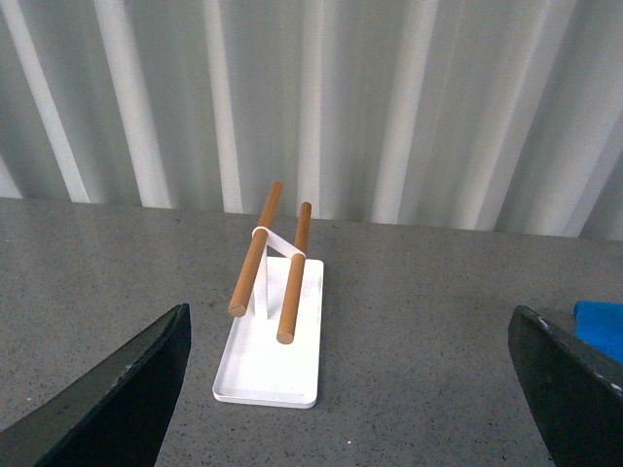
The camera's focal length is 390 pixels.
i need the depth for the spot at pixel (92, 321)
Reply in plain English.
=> The camera is 18.7 in from the spot at pixel (92, 321).
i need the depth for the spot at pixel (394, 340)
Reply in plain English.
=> The camera is 18.5 in from the spot at pixel (394, 340).
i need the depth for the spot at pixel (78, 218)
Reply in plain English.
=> The camera is 27.2 in from the spot at pixel (78, 218).
